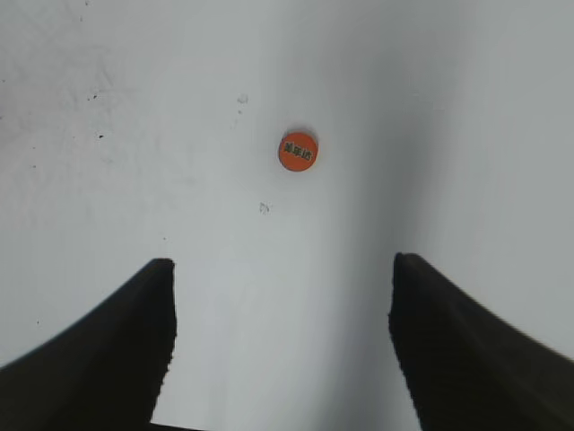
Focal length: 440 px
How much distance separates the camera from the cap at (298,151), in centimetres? Somewhere near 33 centimetres.
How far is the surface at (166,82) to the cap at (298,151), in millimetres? Approximately 112 millimetres.
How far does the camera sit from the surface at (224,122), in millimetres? Its depth is about 334 millimetres.
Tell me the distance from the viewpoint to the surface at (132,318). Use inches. Its depth is about 4 inches.
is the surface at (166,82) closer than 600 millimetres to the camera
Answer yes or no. Yes.
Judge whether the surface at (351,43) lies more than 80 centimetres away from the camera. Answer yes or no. No.
